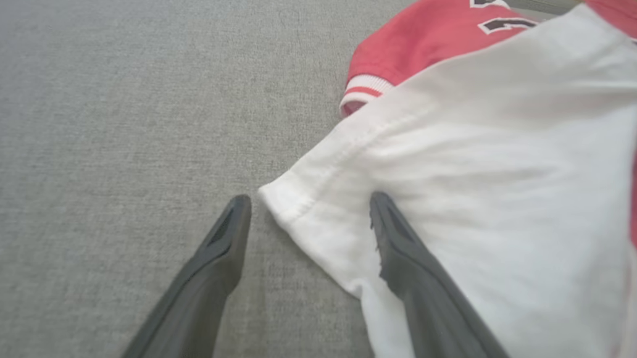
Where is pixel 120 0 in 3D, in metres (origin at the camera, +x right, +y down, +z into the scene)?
(-0.146, -0.132, 0.212)

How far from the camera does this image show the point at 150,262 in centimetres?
10.1

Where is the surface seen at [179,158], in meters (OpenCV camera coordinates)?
(-0.059, -0.009, 0.127)

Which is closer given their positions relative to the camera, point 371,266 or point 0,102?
point 371,266

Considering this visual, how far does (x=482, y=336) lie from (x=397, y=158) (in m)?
0.060

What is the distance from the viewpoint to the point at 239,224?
0.295 feet

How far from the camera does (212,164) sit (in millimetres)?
127

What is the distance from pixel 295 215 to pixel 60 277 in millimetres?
81

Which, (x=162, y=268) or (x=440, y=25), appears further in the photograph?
(x=440, y=25)

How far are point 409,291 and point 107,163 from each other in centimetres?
12.4

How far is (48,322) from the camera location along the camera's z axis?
8.7 centimetres

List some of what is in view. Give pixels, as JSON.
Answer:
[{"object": "white sleeve", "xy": [499, 157]}]

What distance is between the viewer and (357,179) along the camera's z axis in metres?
0.111

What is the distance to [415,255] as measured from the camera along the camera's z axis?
3.04 inches

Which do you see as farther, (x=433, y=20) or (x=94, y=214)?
(x=433, y=20)

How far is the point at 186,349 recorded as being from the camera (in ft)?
0.196

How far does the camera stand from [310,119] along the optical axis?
0.150 meters

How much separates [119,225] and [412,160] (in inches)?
4.24
